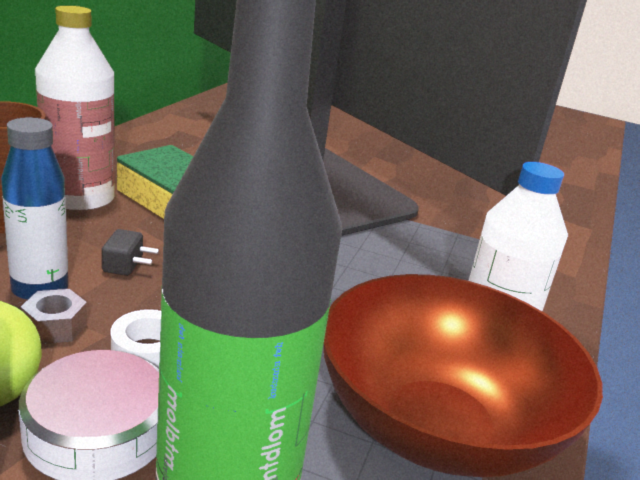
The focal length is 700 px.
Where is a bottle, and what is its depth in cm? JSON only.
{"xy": [34, 210], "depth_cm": 50.6}
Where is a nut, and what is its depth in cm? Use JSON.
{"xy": [59, 323], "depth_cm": 49.3}
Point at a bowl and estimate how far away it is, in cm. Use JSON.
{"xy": [459, 374], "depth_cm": 51.8}
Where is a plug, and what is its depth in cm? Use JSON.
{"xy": [124, 252], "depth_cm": 57.6}
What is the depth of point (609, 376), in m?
2.03
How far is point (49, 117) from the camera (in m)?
0.64
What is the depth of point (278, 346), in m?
0.29
